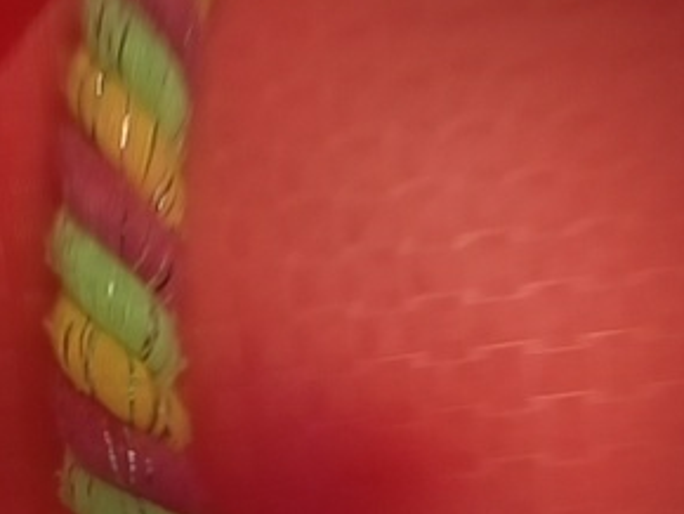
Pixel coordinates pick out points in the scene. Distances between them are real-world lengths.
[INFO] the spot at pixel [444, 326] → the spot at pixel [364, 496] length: 3 cm.
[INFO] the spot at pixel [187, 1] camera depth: 11 cm.
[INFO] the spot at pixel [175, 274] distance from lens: 10 cm.
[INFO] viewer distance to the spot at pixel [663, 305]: 12 cm.
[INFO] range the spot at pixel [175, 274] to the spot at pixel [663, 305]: 7 cm.
